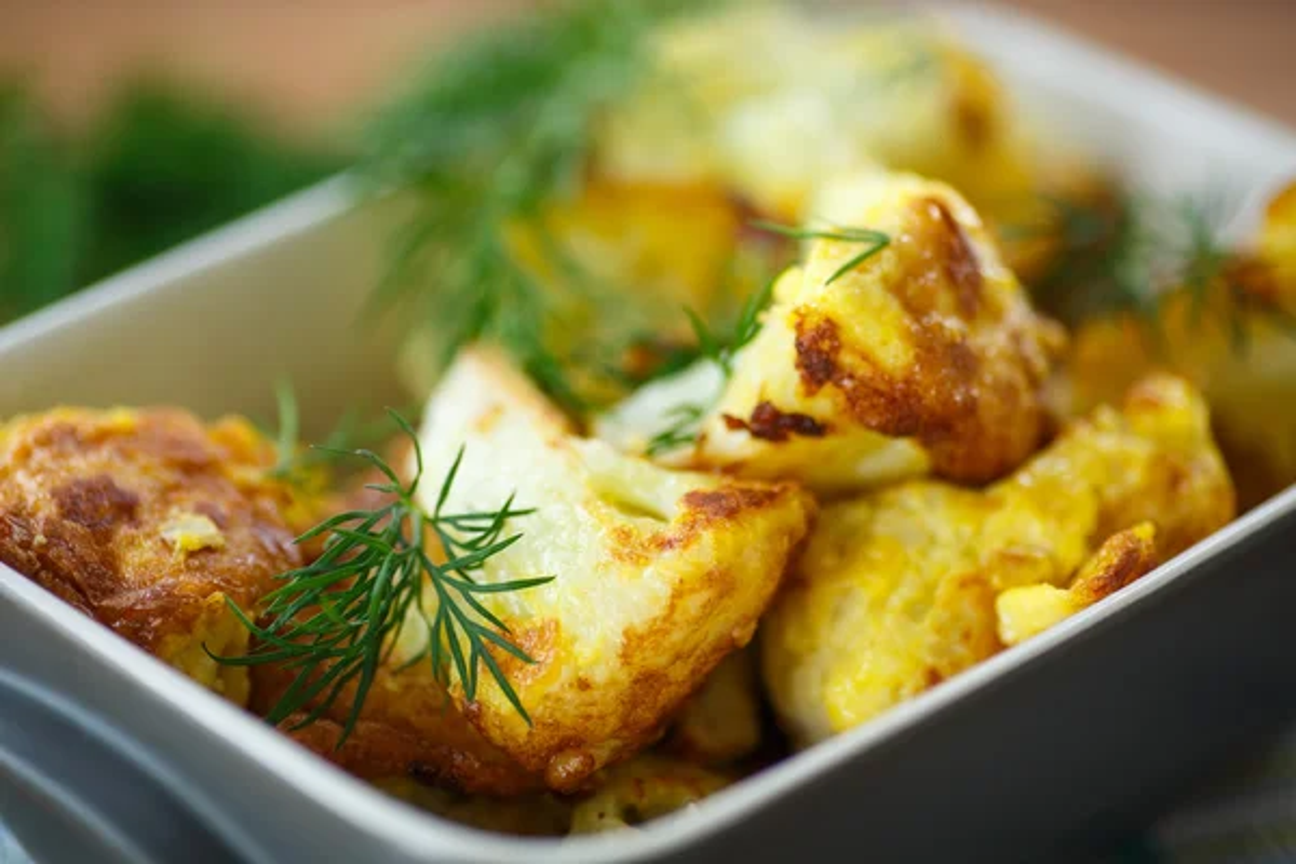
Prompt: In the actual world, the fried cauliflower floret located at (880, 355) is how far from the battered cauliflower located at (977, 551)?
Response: ~3 cm

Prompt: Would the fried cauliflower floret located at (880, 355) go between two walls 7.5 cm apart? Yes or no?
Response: yes

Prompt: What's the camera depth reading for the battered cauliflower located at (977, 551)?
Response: ~27 cm

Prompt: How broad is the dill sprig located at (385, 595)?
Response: ~4 cm

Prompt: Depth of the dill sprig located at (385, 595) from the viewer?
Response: ~26 cm

